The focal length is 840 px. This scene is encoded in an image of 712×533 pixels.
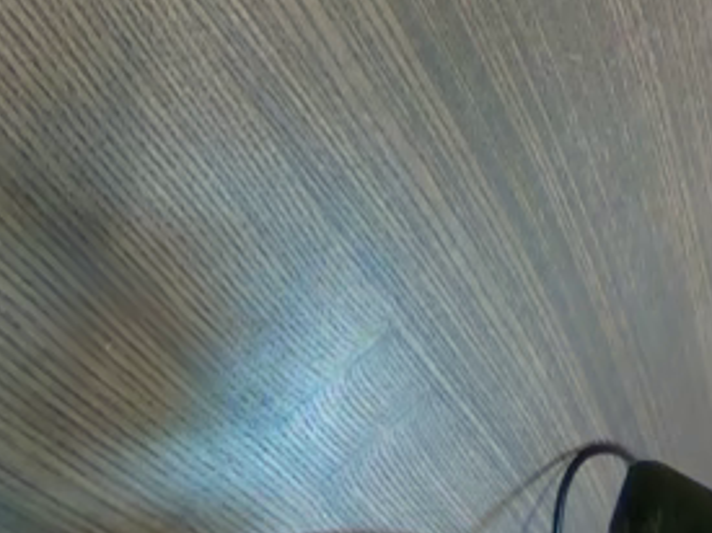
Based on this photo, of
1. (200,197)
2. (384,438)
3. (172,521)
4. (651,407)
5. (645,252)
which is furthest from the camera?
(651,407)

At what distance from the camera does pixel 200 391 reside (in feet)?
0.707

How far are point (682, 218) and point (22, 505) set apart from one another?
24.2 cm

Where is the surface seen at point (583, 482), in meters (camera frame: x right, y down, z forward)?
(0.092, 0.089, 0.375)

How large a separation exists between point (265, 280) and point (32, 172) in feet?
0.229

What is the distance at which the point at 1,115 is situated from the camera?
149 millimetres

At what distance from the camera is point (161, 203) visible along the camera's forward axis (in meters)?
0.181

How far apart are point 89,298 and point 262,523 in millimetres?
108

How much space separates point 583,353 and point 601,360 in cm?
1.5

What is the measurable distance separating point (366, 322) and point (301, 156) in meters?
0.062

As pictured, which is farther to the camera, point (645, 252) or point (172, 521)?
point (645, 252)

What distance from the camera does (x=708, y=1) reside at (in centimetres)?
26.7

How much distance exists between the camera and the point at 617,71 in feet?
0.842

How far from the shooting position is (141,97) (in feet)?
0.543

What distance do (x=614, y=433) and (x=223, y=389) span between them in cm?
20.7

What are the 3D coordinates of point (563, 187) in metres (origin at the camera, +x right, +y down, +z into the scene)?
(0.062, -0.025, 0.268)

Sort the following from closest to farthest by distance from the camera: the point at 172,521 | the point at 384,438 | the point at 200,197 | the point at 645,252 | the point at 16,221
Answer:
the point at 16,221 → the point at 200,197 → the point at 172,521 → the point at 384,438 → the point at 645,252

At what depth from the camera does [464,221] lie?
246 mm

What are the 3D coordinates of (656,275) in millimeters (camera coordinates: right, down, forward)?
(107, 2, 327)

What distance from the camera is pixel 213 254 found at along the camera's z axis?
0.196m

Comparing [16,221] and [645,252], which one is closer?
[16,221]

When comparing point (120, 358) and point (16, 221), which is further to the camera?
point (120, 358)

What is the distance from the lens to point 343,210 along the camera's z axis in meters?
0.215
